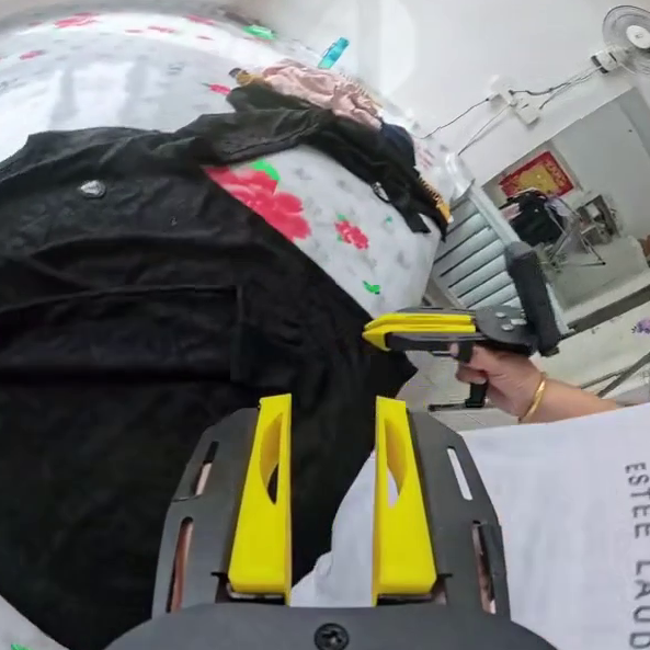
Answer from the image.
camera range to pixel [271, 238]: 0.42 m
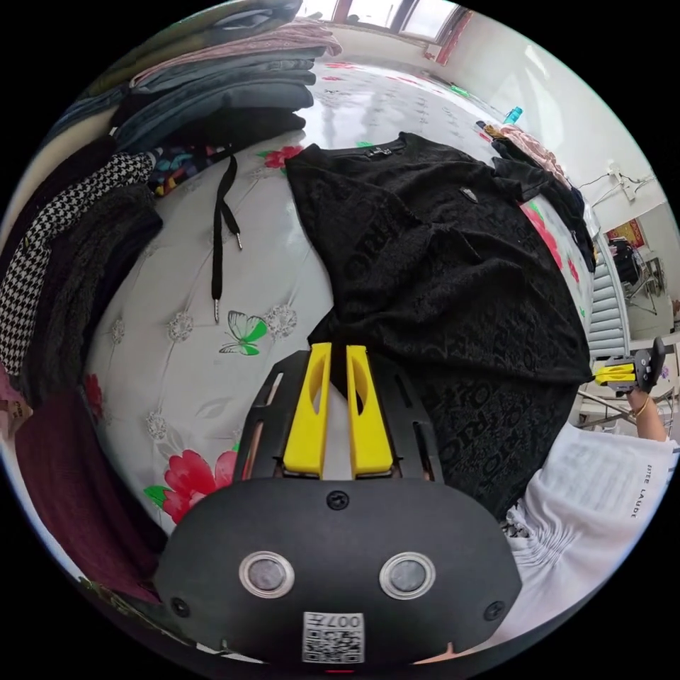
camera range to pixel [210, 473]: 0.14 m
